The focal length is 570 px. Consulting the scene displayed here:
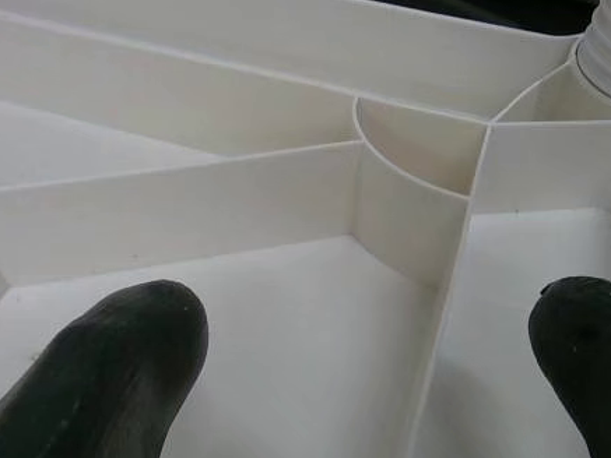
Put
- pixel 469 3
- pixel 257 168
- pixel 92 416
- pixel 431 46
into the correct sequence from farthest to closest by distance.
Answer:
1. pixel 469 3
2. pixel 431 46
3. pixel 257 168
4. pixel 92 416

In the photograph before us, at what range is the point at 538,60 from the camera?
19.0cm

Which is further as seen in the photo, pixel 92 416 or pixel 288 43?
pixel 288 43

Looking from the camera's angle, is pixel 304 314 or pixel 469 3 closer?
pixel 304 314

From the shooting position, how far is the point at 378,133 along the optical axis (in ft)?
0.564

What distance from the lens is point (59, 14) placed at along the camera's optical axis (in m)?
0.228

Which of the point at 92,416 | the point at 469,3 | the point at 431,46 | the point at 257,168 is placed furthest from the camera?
the point at 469,3

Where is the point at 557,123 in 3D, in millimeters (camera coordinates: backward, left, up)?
(-158, -71, 29)

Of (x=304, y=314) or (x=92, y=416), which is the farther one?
(x=304, y=314)

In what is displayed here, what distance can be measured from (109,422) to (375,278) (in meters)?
0.115

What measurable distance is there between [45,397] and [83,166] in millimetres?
156

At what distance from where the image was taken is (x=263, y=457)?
125 mm

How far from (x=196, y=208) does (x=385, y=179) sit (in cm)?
5.3

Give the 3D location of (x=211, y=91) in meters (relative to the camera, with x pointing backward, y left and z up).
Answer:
(-0.192, 0.031, 0.045)

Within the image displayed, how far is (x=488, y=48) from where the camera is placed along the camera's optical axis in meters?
0.194

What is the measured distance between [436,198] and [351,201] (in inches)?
1.20

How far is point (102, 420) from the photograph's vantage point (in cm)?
6.1

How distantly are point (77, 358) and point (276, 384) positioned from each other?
0.265 feet

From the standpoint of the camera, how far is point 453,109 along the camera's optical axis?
0.206m

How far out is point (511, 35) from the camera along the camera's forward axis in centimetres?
19.0

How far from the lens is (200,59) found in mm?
189

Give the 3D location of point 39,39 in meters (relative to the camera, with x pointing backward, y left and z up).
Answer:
(-0.206, 0.093, 0.066)

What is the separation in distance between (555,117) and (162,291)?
14.8 centimetres
